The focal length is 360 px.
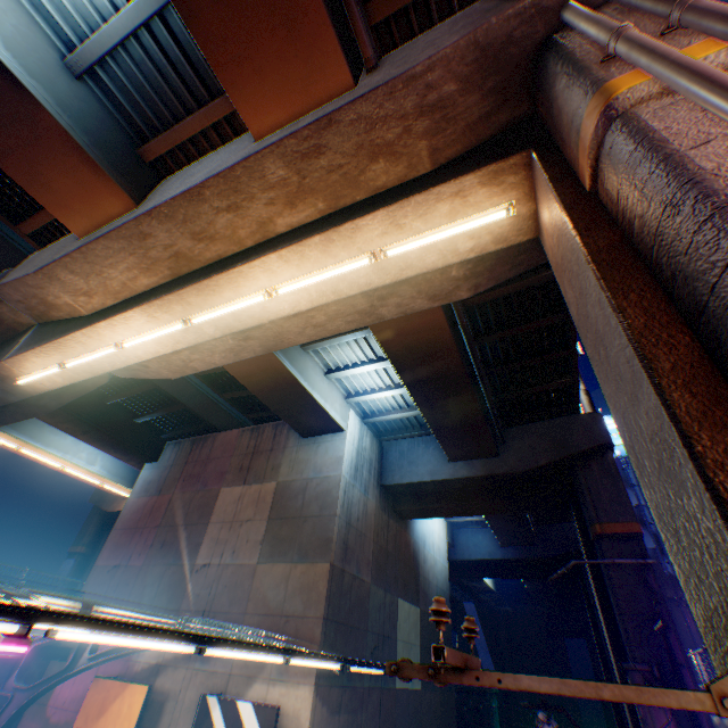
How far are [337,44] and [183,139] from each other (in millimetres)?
4329

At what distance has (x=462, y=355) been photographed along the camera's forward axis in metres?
11.4

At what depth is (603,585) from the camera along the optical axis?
12570 mm

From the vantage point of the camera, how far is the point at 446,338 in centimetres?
1043

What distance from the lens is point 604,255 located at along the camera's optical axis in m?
3.48

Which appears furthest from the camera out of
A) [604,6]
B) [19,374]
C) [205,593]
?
[205,593]

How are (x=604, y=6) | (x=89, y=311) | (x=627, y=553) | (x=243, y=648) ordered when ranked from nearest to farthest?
1. (x=604, y=6)
2. (x=243, y=648)
3. (x=89, y=311)
4. (x=627, y=553)

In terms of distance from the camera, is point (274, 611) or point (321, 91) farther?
point (274, 611)

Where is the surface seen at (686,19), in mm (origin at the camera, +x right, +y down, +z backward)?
(3019, -3222, -3408)

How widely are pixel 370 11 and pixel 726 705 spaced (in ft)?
30.4

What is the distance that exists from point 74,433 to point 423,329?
17709 millimetres

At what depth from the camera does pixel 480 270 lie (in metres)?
7.77

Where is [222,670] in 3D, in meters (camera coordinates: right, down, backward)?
(-4.37, 9.45, -11.23)

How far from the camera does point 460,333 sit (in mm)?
12094

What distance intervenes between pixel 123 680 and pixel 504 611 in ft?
164

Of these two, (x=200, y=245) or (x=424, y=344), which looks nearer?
(x=200, y=245)

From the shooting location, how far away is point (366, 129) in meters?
5.83

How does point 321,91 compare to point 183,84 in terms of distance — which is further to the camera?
point 183,84

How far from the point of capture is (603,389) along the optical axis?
4062 millimetres

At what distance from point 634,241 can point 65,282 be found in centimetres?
1130

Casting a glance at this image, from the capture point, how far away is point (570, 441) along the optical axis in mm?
14539

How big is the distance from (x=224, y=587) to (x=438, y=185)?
14.3m

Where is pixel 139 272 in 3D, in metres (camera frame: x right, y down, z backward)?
(-5.23, -2.13, -8.47)
